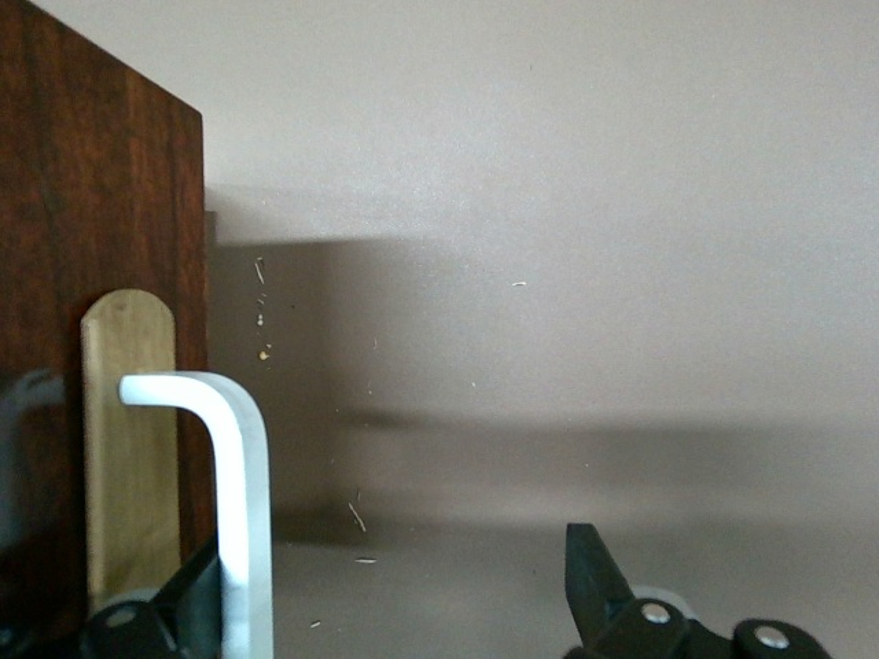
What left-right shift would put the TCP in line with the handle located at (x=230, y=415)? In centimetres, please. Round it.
4 cm left
